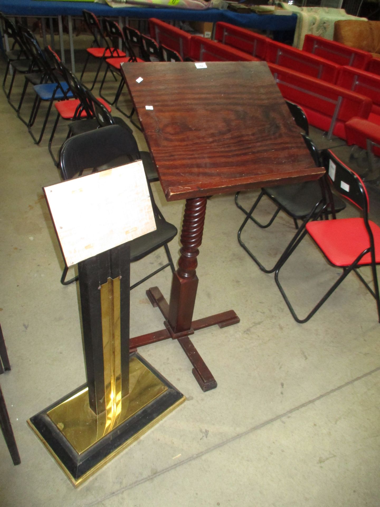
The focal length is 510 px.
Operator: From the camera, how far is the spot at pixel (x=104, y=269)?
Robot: 121 cm
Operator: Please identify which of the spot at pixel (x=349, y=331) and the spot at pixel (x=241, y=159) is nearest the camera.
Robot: the spot at pixel (x=241, y=159)
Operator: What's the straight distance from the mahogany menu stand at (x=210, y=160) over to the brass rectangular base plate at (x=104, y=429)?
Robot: 83 cm
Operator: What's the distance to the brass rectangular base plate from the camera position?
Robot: 148 cm
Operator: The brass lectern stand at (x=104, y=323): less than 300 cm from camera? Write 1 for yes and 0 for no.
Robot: 1
